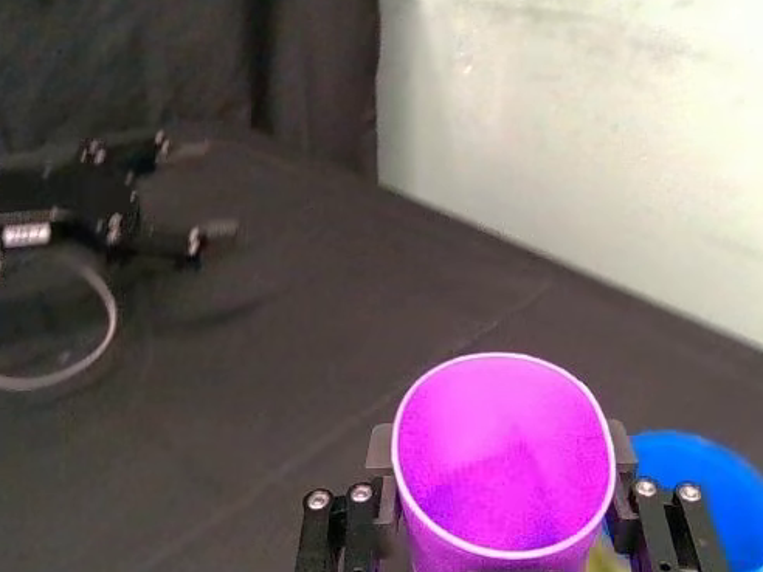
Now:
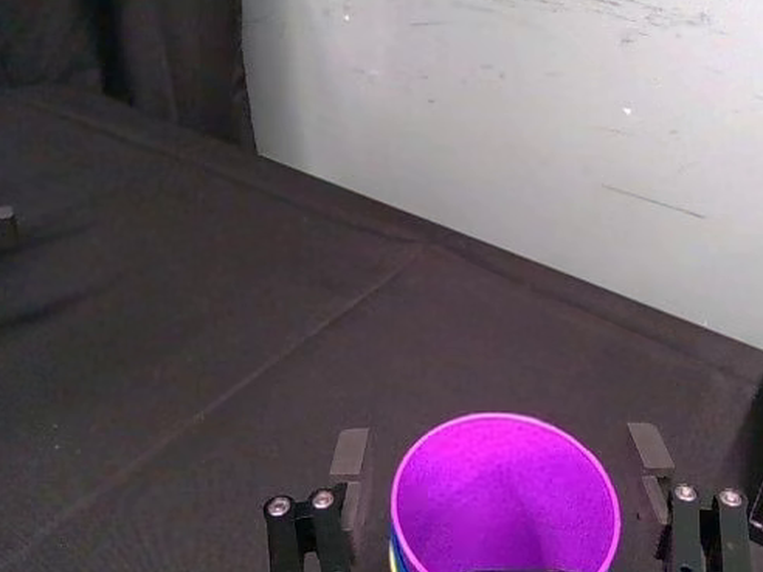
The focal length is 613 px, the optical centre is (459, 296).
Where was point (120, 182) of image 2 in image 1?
[278, 207]
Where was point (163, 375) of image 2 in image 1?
[336, 376]
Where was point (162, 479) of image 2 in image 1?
[346, 461]
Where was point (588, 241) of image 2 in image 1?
[687, 287]
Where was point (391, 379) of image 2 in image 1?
hidden
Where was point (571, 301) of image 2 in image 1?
[690, 340]
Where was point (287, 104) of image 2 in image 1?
[403, 143]
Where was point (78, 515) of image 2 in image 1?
[282, 483]
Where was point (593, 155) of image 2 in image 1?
[699, 207]
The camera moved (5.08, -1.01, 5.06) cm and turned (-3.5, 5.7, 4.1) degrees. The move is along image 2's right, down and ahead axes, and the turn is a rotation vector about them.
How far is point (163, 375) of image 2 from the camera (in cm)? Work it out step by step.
In image 1: (336, 376)
Lens distortion: small
Corrected for the turn = (336, 376) rotated by (3.5, -5.7, -4.1) degrees = (277, 351)
Parallax in x = 277 - 163 = 114 px
Pixels from centre = 277 - 459 = -182 px
Depth = (focal length * move right - pixels from centre * move ahead) / parallax = (613 * 5.08 - (-182) * 5.06) / 114 = (3114.04 - (-920.92)) / 114 = 4034.96 / 114 = 35.4 cm
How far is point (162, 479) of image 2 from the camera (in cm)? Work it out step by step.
In image 1: (346, 461)
Lens distortion: small
Corrected for the turn = (346, 461) rotated by (3.5, -5.7, -4.1) degrees = (295, 435)
Parallax in x = 295 - 162 = 133 px
Pixels from centre = 295 - 459 = -164 px
Depth = (focal length * move right - pixels from centre * move ahead) / parallax = (613 * 5.08 - (-164) * 5.06) / 133 = (3114.04 - (-829.84)) / 133 = 3943.88 / 133 = 29.7 cm
